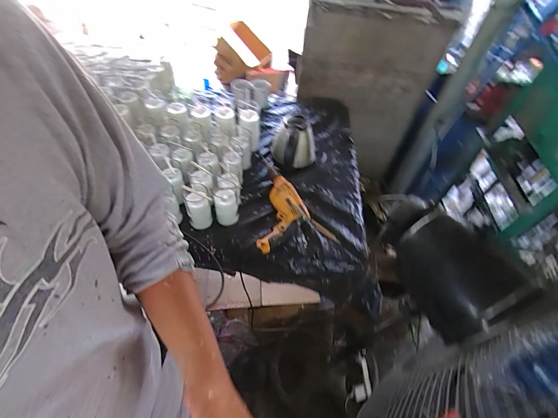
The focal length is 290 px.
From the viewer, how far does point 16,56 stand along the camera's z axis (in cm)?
16.5

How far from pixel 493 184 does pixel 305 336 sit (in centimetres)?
101.9

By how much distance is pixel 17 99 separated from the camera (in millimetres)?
170

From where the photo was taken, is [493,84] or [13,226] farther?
[493,84]

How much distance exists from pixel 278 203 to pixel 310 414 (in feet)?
2.83

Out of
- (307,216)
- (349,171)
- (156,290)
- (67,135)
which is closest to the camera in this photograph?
(67,135)

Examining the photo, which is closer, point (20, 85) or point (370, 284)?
point (20, 85)

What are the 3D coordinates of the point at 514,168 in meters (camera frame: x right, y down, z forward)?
(0.851, -0.145, 1.029)

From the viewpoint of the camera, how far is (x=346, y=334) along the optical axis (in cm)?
124.9

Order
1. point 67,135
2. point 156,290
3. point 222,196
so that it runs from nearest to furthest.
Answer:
point 67,135 → point 156,290 → point 222,196

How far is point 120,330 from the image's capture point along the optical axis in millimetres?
310

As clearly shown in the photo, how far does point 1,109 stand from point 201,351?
28.1 centimetres

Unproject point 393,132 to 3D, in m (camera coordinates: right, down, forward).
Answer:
(0.572, -0.383, 1.429)

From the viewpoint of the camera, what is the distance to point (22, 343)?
197mm

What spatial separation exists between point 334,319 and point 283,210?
0.71 meters

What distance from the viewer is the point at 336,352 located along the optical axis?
1.22m

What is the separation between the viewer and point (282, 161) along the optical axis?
39.52 inches

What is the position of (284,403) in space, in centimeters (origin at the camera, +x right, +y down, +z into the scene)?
(2.3, 77.8, 113.7)

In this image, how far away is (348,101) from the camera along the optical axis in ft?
4.46

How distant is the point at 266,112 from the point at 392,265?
2.839 ft

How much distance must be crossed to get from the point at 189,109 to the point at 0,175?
854 mm

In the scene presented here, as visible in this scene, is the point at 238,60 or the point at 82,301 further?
the point at 238,60

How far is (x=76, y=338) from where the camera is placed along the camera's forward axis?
238mm
